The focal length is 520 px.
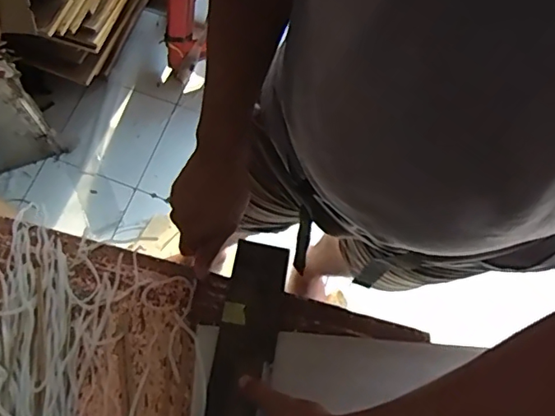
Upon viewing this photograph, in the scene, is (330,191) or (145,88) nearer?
(330,191)

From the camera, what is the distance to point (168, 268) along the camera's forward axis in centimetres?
58.7

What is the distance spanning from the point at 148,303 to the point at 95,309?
56mm

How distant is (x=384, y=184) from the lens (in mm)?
391

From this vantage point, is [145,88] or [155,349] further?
[145,88]

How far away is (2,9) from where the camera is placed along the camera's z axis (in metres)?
1.022

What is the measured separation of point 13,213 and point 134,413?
1170 mm

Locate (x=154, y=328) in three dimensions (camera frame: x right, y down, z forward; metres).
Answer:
(-0.134, 0.124, 0.562)

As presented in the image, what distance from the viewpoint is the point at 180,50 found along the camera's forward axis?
145.6cm

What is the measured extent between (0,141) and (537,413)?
1425 mm

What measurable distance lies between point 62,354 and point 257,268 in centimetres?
21.8

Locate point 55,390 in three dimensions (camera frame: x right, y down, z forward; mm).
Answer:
(-218, 174, 513)

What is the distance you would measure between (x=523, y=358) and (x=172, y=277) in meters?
0.342

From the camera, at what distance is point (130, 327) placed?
55.9 centimetres

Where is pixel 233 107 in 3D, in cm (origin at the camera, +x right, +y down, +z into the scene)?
(-4.7, -10.3, 50.8)

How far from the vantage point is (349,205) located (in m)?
0.451

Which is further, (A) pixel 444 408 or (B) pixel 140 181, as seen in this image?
(B) pixel 140 181

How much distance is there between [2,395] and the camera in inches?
20.07

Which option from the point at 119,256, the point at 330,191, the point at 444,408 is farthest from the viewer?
the point at 119,256

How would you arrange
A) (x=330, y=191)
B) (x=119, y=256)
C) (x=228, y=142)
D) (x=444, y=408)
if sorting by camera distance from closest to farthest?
1. (x=444, y=408)
2. (x=330, y=191)
3. (x=228, y=142)
4. (x=119, y=256)

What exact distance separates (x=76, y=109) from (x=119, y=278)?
3.827ft

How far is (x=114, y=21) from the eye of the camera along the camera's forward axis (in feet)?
4.098

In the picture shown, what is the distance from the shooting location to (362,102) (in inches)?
13.50
